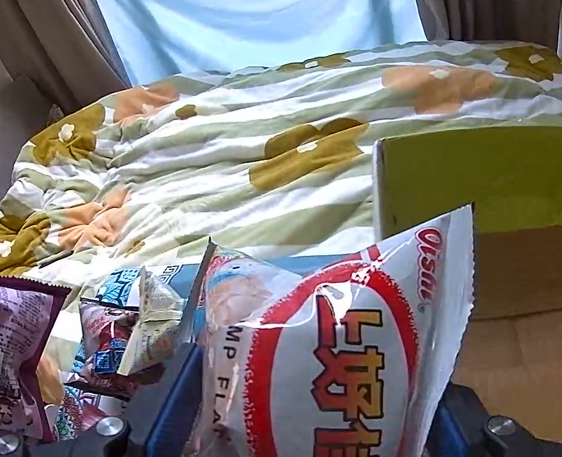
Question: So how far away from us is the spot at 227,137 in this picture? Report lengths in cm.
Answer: 100.2

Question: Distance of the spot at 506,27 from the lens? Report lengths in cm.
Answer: 115.4

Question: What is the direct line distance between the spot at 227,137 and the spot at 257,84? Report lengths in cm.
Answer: 27.6

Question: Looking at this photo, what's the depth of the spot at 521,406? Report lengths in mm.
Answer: 248

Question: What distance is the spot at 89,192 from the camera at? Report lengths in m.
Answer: 1.097

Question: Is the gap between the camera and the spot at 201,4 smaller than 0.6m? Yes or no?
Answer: No.

